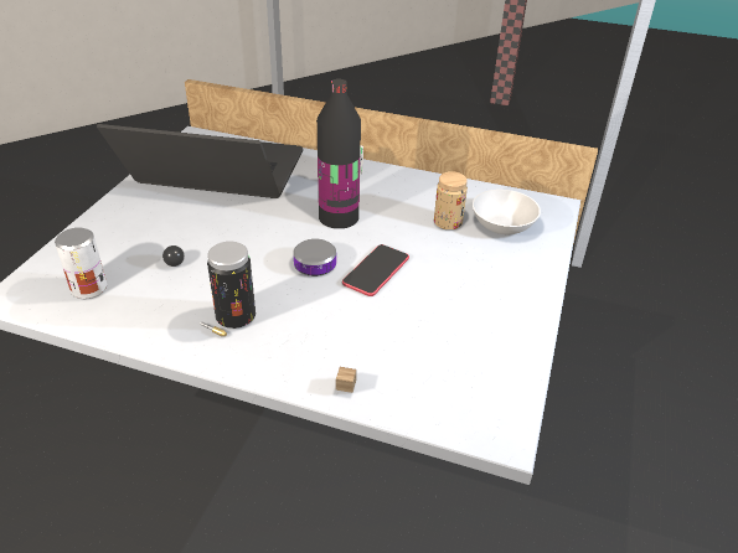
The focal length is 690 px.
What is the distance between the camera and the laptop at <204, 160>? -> 4.7 feet
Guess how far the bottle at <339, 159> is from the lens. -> 4.5 feet
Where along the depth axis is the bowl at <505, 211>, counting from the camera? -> 5.0 feet
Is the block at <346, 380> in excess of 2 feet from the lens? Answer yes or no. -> Yes
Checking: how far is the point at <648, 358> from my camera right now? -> 7.9 feet
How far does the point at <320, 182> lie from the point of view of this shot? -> 4.7 feet
